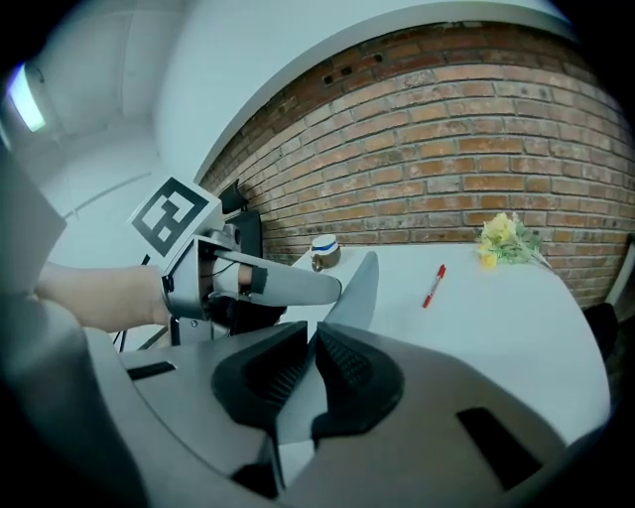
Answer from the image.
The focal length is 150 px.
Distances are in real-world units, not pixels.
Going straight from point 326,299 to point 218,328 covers 10 centimetres.
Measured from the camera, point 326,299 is 13 centimetres away.
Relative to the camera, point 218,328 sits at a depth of 10 centimetres.
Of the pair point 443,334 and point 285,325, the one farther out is point 443,334.
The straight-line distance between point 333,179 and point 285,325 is 60 centimetres.
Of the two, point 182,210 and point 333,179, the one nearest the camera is point 182,210.
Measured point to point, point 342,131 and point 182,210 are 59 centimetres apart.
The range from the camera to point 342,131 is 46 centimetres.
